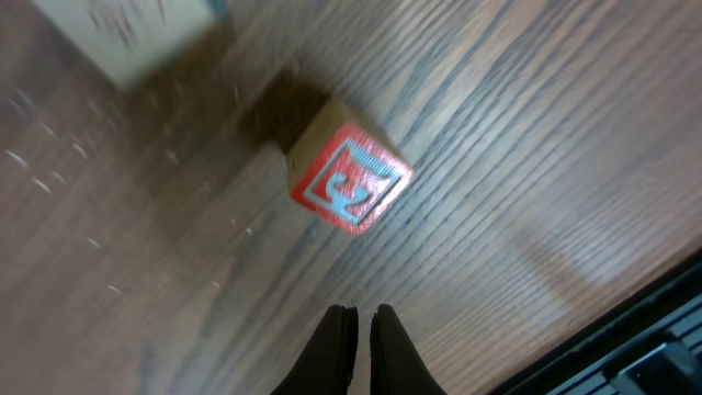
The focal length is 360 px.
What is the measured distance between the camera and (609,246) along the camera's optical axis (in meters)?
0.192

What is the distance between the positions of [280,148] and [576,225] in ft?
0.497

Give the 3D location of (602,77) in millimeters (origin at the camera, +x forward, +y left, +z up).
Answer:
(141, -100, 48)

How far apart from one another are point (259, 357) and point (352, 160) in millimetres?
135

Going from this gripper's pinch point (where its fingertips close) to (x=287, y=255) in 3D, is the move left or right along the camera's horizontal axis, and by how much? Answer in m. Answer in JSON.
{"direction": "left", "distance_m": 0.027}

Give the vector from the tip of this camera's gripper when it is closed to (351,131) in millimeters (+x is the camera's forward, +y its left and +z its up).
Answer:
(6, -1, 53)

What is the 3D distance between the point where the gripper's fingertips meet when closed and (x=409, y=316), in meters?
0.107

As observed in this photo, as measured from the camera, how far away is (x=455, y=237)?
16.9 cm

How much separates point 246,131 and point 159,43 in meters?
0.047

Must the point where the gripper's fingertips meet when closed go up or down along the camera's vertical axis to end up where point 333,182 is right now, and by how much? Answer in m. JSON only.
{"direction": "up", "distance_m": 0.038}

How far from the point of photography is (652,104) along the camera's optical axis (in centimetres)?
15.2

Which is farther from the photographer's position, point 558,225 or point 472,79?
point 558,225

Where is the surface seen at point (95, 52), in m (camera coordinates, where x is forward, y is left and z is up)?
(0.081, 0.059, 0.034)

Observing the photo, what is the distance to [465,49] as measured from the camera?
12.6 cm

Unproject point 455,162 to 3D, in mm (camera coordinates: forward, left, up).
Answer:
(149, -43, 15)

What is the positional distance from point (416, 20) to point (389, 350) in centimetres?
10.3

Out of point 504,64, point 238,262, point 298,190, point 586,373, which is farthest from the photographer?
point 586,373

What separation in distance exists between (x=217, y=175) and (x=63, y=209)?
2.25 inches

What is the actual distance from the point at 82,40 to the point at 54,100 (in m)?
0.046

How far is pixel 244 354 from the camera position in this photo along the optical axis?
0.604ft

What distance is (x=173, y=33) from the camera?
3.25 inches

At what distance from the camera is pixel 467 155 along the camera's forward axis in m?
0.148

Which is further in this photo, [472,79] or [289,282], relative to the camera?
[289,282]

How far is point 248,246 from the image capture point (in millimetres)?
151

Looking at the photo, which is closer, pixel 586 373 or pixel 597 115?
pixel 597 115

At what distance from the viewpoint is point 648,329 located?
0.677 ft

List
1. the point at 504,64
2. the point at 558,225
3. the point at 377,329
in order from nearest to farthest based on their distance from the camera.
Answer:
1. the point at 377,329
2. the point at 504,64
3. the point at 558,225
